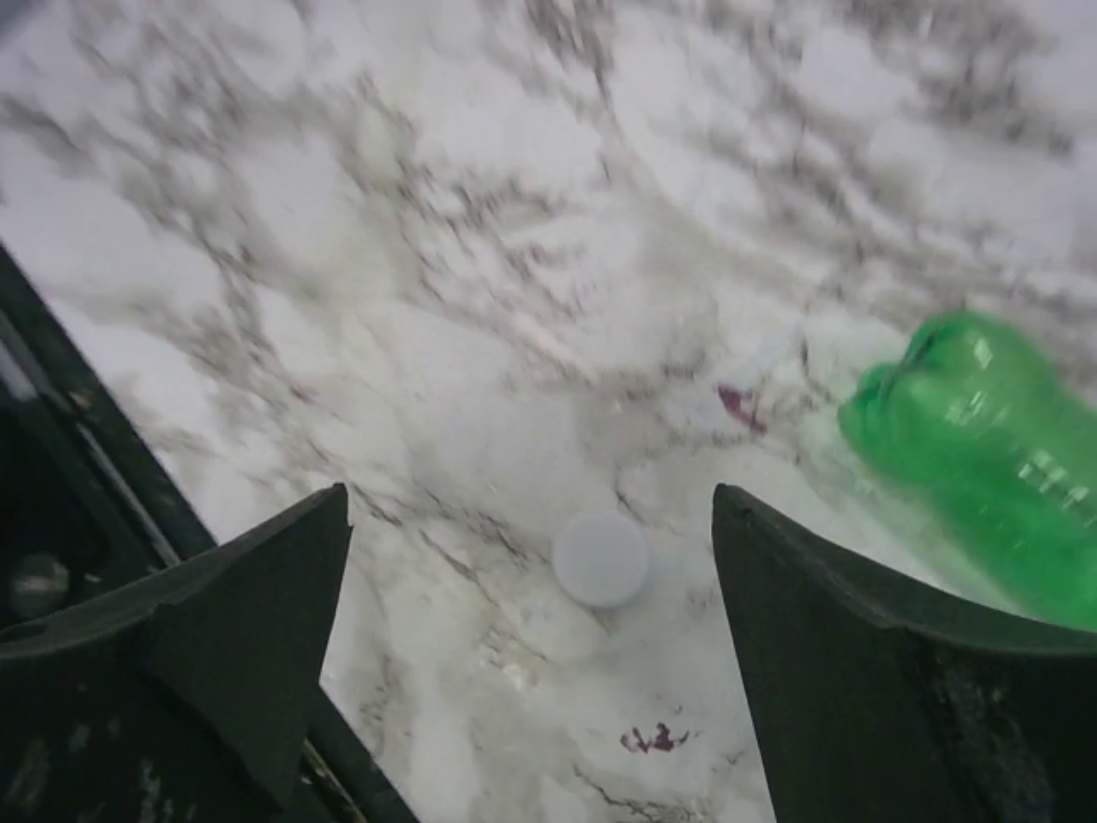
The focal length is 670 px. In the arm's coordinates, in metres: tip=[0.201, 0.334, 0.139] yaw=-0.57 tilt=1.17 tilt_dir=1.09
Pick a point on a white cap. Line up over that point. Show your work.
White cap: pixel (600, 556)
Where the gripper would land: (607, 555)
Error right in the image ≈ -0.002 m
Error up in the image ≈ 0.000 m
Image right, in the arm's axes = (cos(yaw), sin(yaw)) = (cos(-0.57), sin(-0.57)) = (0.842, -0.540)
Image up, in the arm's axes = (-sin(yaw), cos(yaw)) = (0.540, 0.842)
Move = error right * image right + error up * image up = -0.002 * (0.842, -0.540) + 0.000 * (0.540, 0.842) = (-0.002, 0.001) m
Goal = tip + move = (0.201, 0.334) + (-0.002, 0.001) = (0.199, 0.335) m
Length of the move = sqrt((-0.002)^2 + 0.001^2) = 0.002 m
Already lined up (within 0.02 m)? 0.002 < 0.02, so yes
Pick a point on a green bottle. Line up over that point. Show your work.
Green bottle: pixel (972, 424)
Where the gripper would land: (607, 555)
Error right in the image ≈ 0.120 m
Error up in the image ≈ 0.029 m
Image right, in the arm's axes = (cos(yaw), sin(yaw)) = (cos(-0.57), sin(-0.57)) = (0.842, -0.540)
Image up, in the arm's axes = (-sin(yaw), cos(yaw)) = (0.540, 0.842)
Move = error right * image right + error up * image up = 0.120 * (0.842, -0.540) + 0.029 * (0.540, 0.842) = (0.117, -0.040) m
Goal = tip + move = (0.201, 0.334) + (0.117, -0.040) = (0.318, 0.294) m
Length of the move = sqrt(0.117^2 + (-0.040)^2) = 0.124 m
Already lined up (within 0.02 m)? 0.124 >= 0.02, so no
